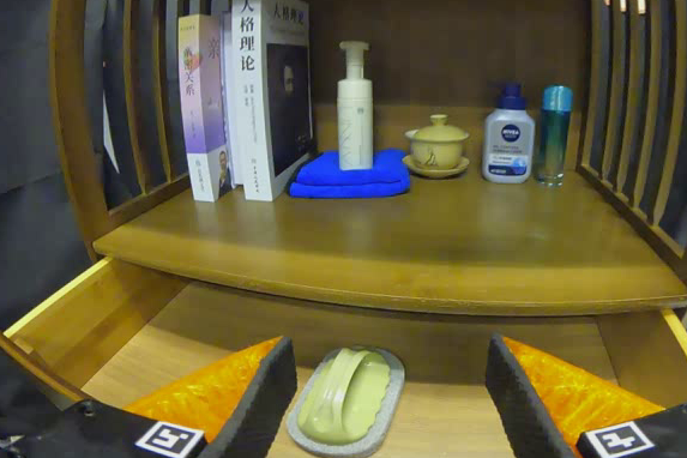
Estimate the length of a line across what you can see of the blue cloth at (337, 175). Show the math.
True size ≈ 12.7 cm
Edges: (295, 178), (408, 171)
Size in pixels = √((408 − 295)² + (178 − 171)²) = 113 px
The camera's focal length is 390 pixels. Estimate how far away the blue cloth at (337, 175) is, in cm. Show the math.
Distance = focal length × true size ÷ size in pixels = 390 × 12.7 ÷ 113 = 43.8 cm
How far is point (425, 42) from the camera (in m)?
0.516
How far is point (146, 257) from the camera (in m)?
0.284
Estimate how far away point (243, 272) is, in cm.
27.2
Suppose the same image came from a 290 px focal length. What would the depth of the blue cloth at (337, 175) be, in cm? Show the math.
Distance = focal length × true size ÷ size in pixels = 290 × 12.7 ÷ 113 = 32.6 cm
